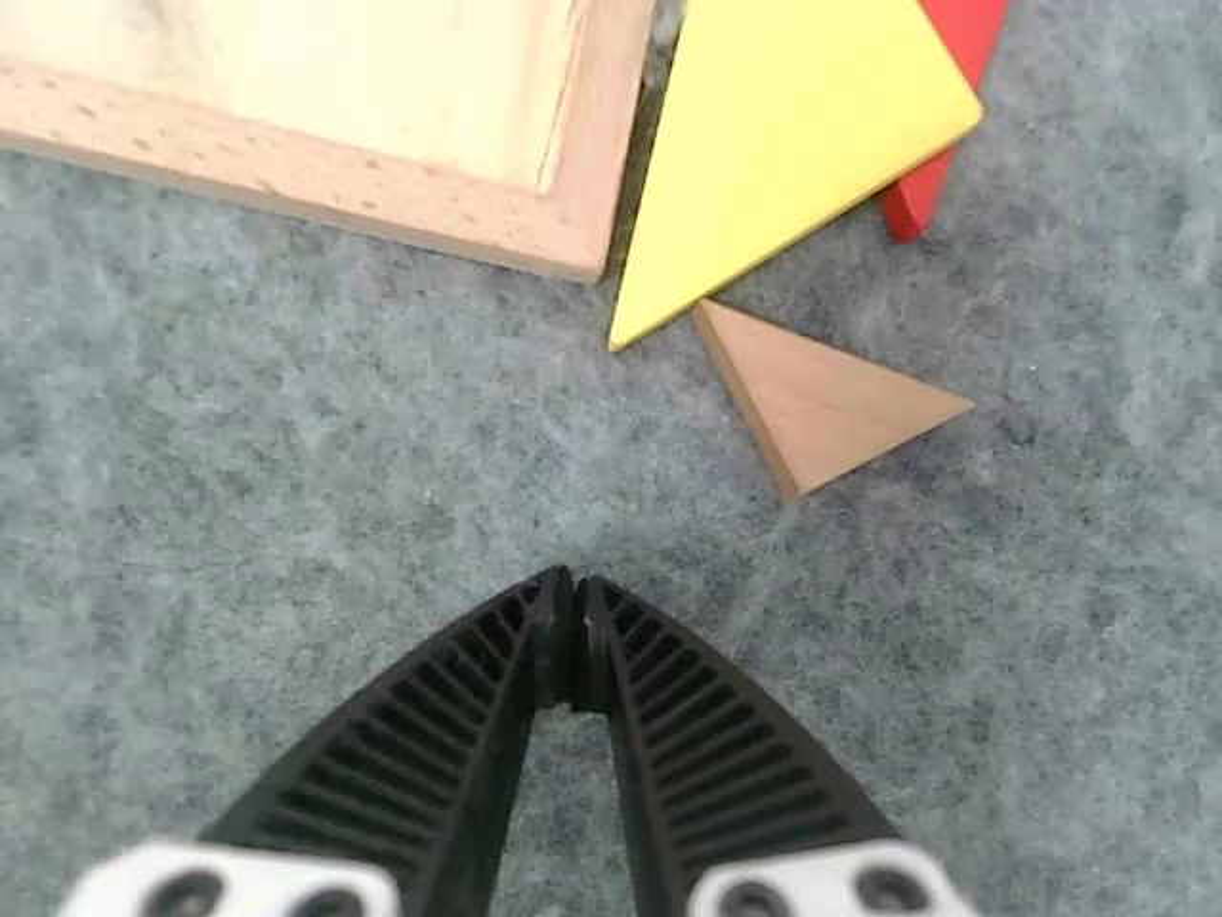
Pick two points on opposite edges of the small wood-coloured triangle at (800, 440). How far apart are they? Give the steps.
Actual size ≈ 2.4 cm
Opposite edges: (781, 490), (836, 349)
Apparent size = √((836 - 781)² + (490 - 349)²) = 151 px
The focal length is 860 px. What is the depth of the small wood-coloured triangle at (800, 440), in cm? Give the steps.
Depth = focal length × actual size / apparent size = 860 × 2.4 / 151 = 13.7 cm
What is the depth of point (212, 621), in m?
0.126
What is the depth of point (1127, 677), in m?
0.154
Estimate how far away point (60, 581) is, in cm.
12.1
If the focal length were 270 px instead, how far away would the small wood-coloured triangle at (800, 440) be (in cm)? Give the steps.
Depth = focal length × actual size / apparent size = 270 × 2.4 / 151 = 4.3 cm
